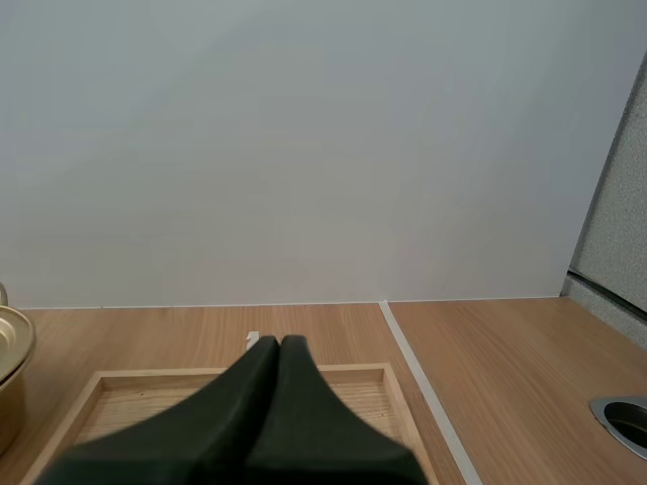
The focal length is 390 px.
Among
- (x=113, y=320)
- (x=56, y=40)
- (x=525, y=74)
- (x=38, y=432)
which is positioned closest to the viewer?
(x=38, y=432)

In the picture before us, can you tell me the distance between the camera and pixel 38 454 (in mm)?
279

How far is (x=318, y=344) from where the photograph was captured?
42.2 centimetres

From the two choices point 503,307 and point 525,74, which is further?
point 503,307

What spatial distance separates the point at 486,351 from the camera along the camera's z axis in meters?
0.427

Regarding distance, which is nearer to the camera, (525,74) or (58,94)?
(58,94)

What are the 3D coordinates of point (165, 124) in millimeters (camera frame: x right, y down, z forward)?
(-163, -124, 397)

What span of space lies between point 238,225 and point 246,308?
0.338 ft

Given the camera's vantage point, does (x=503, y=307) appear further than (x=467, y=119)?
Yes

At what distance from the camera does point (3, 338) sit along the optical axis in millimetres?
289

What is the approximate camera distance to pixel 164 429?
60 mm

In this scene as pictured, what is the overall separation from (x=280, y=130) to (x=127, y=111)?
0.152 metres

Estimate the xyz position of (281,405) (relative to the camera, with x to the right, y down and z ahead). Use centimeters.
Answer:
(-0.8, 2.9, 7.2)

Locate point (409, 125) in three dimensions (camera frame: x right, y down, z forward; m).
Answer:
(0.091, -0.130, 0.421)

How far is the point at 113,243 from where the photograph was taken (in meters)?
0.446

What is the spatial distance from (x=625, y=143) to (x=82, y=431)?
1.986ft

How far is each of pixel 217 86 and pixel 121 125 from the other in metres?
0.106

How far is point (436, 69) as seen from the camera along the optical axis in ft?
1.307

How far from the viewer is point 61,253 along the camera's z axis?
44.4 cm

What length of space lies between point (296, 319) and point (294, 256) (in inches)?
3.00

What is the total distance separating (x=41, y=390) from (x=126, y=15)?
342 millimetres

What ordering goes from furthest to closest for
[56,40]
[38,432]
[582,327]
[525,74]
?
[582,327] > [525,74] > [56,40] > [38,432]

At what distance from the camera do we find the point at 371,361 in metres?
0.401
